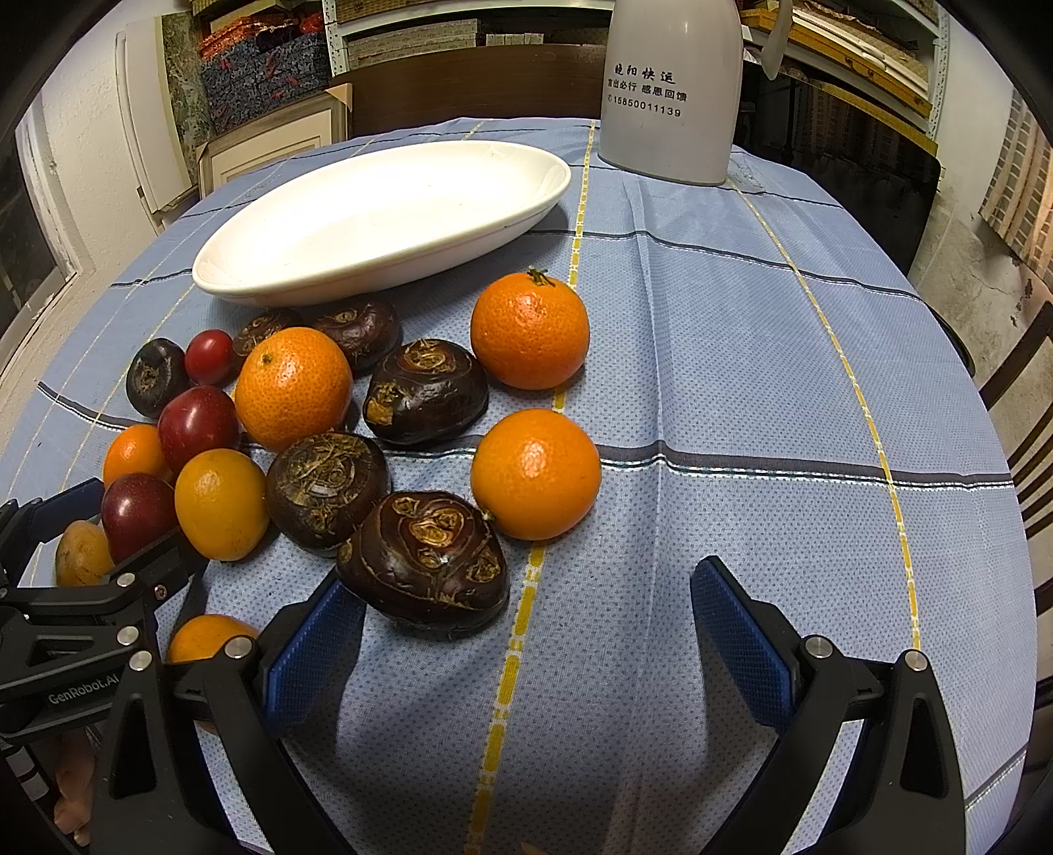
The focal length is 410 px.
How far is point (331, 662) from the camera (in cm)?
8.2
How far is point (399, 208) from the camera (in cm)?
25.0
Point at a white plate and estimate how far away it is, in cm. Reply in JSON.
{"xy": [389, 218], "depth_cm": 24.0}
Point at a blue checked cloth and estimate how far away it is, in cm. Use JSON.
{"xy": [718, 405], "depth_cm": 15.1}
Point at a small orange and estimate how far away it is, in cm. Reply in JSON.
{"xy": [535, 467], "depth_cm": 10.1}
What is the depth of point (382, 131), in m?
0.847
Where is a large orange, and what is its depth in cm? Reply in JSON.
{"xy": [528, 321], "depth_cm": 13.0}
